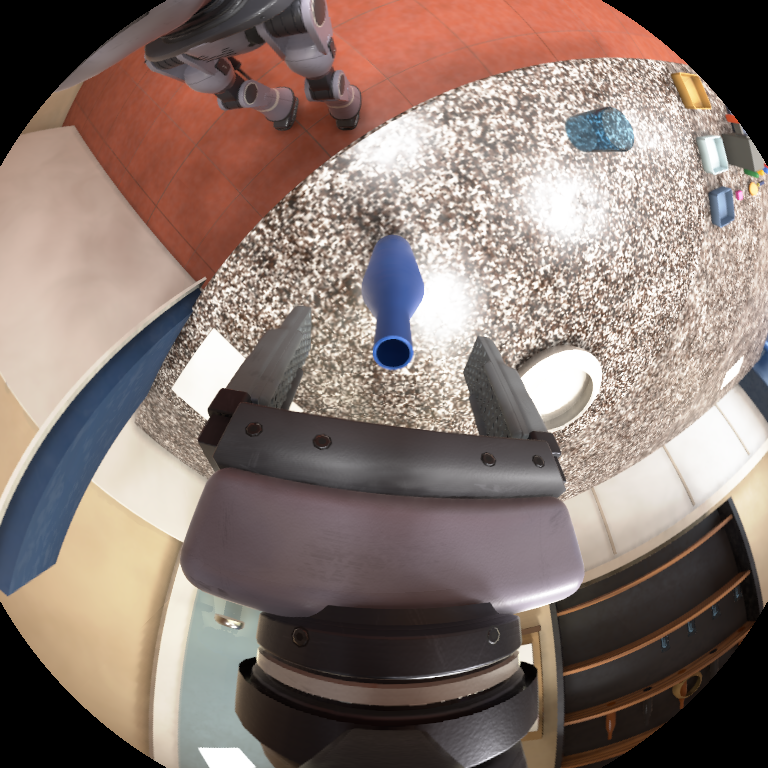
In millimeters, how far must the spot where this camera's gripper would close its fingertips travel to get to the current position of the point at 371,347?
344

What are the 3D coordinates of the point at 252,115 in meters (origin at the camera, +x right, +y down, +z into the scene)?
(-0.625, -1.277, 0.681)

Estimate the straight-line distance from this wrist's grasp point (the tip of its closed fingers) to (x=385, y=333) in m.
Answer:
0.006

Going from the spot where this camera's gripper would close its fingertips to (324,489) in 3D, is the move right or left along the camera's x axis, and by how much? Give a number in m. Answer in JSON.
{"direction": "left", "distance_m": 0.018}

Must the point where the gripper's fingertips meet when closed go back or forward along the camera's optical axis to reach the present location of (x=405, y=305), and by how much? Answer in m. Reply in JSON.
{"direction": "forward", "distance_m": 0.039}

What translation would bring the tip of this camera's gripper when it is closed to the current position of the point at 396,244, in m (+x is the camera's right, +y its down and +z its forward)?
(0.010, -0.143, 0.139)

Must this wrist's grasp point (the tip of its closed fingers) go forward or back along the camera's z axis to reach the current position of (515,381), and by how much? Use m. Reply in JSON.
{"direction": "back", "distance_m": 0.037}

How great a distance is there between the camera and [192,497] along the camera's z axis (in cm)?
81.2

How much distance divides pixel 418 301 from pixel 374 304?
42 millimetres

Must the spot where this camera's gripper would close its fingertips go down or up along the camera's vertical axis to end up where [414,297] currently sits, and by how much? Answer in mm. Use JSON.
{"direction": "up", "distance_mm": 45}

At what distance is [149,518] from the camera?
610 millimetres

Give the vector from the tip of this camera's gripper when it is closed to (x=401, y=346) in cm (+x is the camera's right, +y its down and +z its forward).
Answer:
(0.7, 0.0, 2.6)

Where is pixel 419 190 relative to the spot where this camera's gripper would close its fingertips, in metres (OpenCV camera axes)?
(0.046, -0.256, 0.161)

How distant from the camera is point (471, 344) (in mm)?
480

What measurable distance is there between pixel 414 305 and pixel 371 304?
0.113 ft

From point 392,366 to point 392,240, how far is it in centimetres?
23.3

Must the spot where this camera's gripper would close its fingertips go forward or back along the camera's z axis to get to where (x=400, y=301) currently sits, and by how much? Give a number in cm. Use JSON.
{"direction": "forward", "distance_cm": 3.7}

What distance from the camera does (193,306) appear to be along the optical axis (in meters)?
0.431

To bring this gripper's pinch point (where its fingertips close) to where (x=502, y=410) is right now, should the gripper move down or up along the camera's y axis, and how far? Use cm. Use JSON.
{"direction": "down", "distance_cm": 3.6}

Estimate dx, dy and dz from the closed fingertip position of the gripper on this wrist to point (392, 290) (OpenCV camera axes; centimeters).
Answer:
(0.1, -4.6, 4.3)
